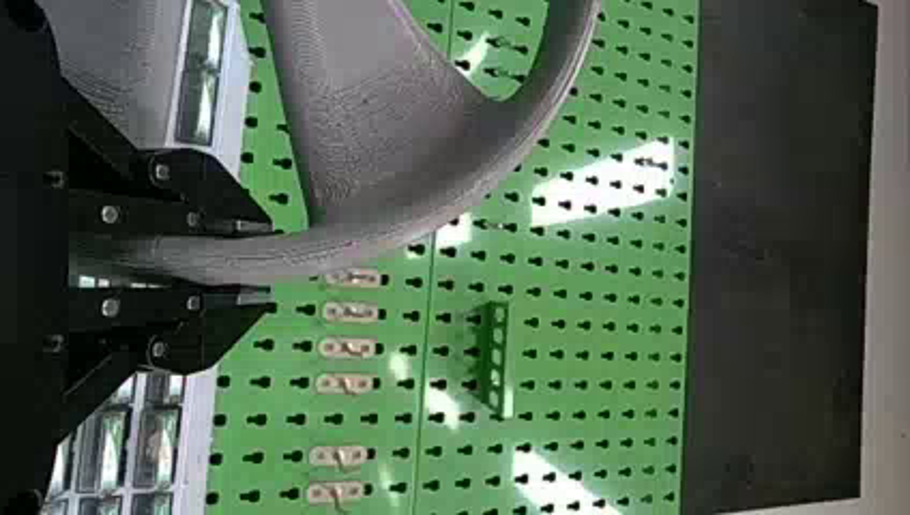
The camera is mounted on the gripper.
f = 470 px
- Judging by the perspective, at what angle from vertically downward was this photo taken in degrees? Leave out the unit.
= 19
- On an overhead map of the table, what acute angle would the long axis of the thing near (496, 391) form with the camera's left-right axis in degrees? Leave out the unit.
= 85
